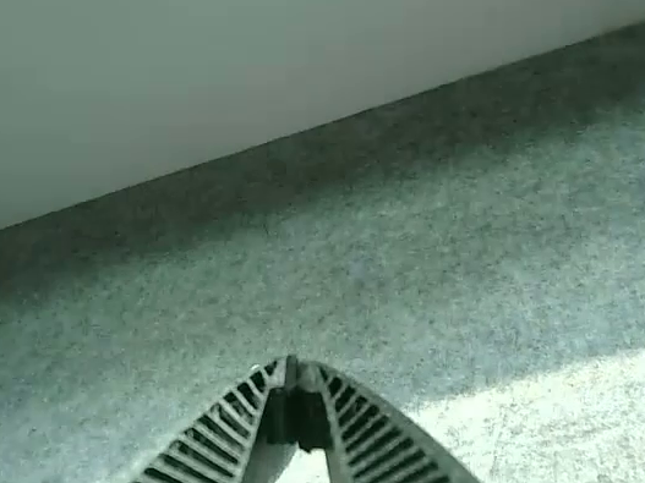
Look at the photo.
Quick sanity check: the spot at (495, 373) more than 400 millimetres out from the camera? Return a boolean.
False

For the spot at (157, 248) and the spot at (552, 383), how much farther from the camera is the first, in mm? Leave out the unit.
167

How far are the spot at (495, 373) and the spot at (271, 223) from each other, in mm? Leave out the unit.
201

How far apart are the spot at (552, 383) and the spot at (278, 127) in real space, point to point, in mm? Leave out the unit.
310

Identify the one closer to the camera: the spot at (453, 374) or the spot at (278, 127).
spot at (453, 374)

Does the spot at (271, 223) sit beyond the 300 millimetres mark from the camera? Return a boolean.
True

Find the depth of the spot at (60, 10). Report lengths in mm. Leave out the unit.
396

